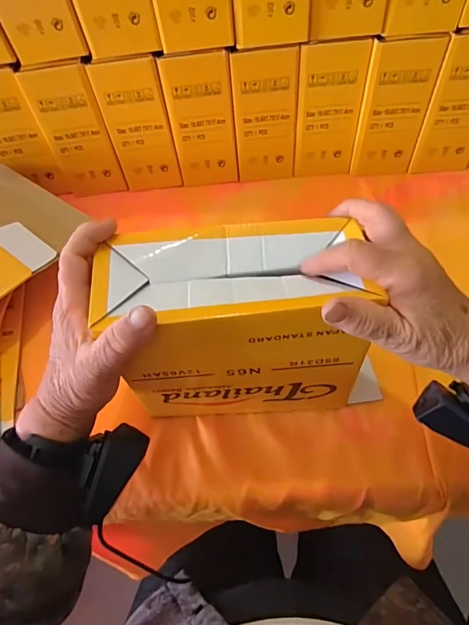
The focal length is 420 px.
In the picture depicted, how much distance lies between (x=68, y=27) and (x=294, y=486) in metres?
0.52

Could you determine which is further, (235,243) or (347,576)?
(347,576)

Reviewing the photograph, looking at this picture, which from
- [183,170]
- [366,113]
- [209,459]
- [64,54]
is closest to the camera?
[209,459]

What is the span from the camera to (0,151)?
1.823ft

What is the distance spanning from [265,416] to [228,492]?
0.08 m

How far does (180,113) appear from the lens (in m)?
0.53

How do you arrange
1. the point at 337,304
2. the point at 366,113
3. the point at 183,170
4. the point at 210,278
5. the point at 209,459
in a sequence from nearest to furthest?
1. the point at 337,304
2. the point at 210,278
3. the point at 209,459
4. the point at 366,113
5. the point at 183,170

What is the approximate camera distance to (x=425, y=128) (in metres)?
0.55

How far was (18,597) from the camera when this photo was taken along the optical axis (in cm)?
26.3

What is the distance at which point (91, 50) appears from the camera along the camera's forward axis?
0.47 metres

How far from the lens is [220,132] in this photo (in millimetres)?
550

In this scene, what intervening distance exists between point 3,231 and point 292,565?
0.57 meters

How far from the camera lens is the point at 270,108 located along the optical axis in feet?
1.74

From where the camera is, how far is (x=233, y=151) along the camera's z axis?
575mm

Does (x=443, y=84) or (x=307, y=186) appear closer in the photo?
(x=443, y=84)

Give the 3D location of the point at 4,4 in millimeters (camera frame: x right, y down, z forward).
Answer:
(-236, -316, 430)

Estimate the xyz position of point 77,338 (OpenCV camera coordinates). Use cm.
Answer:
(-10.2, 1.7, 27.2)

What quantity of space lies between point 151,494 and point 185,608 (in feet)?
0.56

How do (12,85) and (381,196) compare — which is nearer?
(12,85)

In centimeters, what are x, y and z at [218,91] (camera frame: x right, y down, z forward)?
(-1.9, -26.7, 50.7)

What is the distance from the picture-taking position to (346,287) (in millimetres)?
278

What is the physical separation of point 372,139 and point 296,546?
58.2cm

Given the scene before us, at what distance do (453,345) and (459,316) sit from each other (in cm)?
1.8
